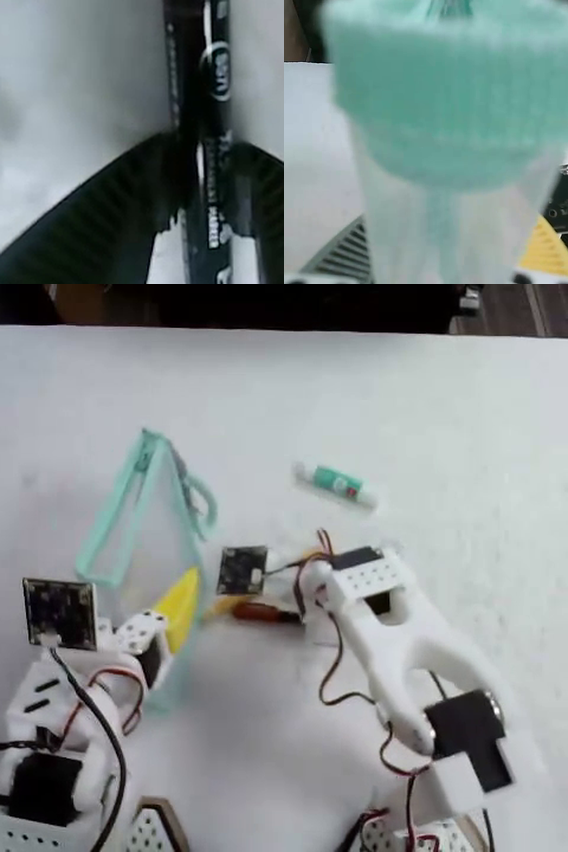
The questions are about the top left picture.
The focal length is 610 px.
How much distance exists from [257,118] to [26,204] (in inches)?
2.26

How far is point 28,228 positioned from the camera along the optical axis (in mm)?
109

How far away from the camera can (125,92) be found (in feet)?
0.448

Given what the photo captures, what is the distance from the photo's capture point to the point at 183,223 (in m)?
0.137

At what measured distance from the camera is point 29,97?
0.451 feet

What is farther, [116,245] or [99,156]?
[99,156]

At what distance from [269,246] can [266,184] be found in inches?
0.66

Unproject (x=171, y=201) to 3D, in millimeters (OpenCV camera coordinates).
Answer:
(6, 12, 130)

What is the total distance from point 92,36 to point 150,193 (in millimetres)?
36

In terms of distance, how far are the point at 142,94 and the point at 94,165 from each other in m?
0.021

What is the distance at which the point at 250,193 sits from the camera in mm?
119

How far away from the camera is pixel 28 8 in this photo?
12.8 centimetres

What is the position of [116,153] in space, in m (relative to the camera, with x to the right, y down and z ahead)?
(-0.006, 0.003, 0.144)

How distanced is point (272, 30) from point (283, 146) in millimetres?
28

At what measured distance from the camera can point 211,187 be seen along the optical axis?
0.423 feet

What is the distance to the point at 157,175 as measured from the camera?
124 millimetres

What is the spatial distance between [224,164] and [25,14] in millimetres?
51

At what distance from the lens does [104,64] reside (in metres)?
0.134

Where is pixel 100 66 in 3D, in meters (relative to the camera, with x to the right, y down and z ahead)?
(-0.009, -0.016, 0.134)
